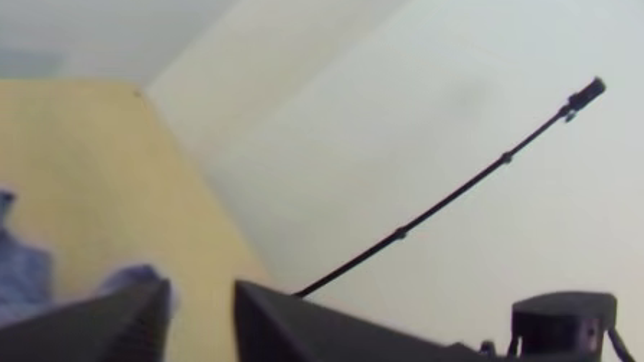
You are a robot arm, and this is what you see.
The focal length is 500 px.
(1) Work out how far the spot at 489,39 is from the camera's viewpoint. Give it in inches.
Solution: That's 63.8 in.
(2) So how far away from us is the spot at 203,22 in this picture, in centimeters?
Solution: It's roughly 82.7 cm from the lens.
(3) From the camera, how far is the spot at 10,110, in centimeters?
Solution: Depth: 35.2 cm.
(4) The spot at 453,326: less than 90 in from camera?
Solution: Yes
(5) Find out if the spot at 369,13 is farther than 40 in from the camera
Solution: Yes
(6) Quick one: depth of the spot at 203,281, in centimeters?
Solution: 44.9 cm, roughly.
